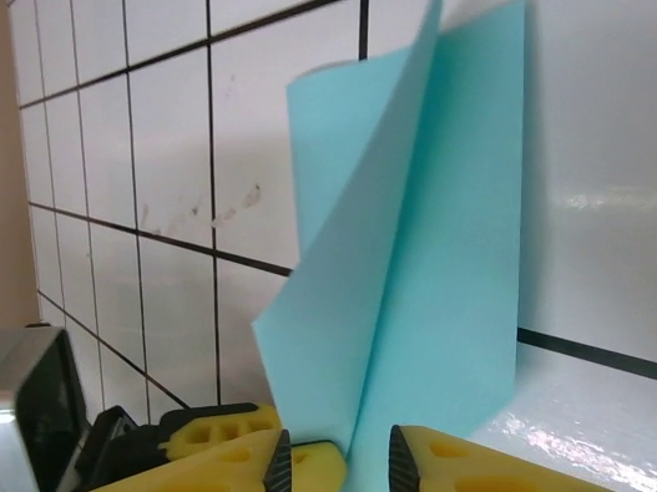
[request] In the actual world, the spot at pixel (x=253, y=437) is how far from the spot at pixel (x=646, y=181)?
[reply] 9.7 cm
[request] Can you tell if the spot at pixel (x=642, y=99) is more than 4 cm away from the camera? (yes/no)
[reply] yes
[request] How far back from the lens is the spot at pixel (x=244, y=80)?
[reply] 21.5 cm
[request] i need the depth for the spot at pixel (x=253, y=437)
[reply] 8.2 cm
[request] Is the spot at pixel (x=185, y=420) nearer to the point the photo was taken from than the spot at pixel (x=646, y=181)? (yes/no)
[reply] no
